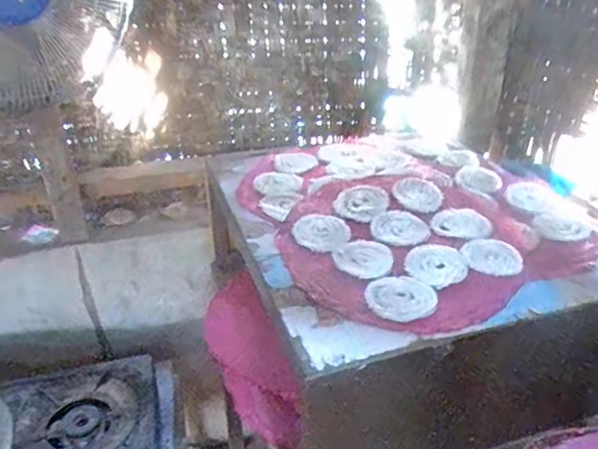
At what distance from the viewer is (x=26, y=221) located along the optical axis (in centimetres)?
124.4

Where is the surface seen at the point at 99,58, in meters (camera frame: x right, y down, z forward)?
(-0.469, -0.391, 1.251)

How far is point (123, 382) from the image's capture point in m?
1.11

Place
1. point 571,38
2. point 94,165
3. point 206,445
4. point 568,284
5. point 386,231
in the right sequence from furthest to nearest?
point 206,445
point 94,165
point 571,38
point 386,231
point 568,284

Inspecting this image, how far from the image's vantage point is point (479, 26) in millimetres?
1220

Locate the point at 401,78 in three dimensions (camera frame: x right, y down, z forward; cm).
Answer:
(25.9, -36.9, 133.6)

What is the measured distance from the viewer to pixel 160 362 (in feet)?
4.38

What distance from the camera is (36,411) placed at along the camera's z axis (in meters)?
1.06

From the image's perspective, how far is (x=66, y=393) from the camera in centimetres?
111.8

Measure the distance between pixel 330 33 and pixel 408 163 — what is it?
1.433 ft

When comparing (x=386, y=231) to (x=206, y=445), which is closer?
(x=386, y=231)

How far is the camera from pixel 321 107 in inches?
52.08

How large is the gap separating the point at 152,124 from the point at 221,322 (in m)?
0.52

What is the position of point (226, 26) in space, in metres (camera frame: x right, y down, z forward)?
(-0.165, -0.448, 1.203)

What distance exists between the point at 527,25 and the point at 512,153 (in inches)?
11.93

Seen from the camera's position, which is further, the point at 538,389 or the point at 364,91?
the point at 364,91

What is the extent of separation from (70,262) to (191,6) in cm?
63.6

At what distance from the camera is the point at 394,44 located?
1306 millimetres

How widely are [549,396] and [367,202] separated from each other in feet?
1.22

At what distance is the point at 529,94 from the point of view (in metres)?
1.26

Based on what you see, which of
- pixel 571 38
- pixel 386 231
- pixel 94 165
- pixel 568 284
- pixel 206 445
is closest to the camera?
pixel 568 284

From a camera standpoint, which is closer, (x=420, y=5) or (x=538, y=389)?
(x=538, y=389)

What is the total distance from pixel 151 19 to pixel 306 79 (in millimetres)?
380
